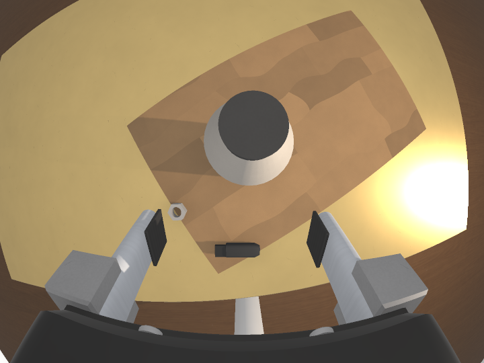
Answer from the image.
> Which direction, left or right, aligns the end effector with the nut at (173, 215)?
Left
> So is the spot at pixel (284, 18) left of the fingers, or right of them?
Right
> On the wrist camera, does the arm need to shift up or down to be pointed dead at the plug at (237, 250)?
Down
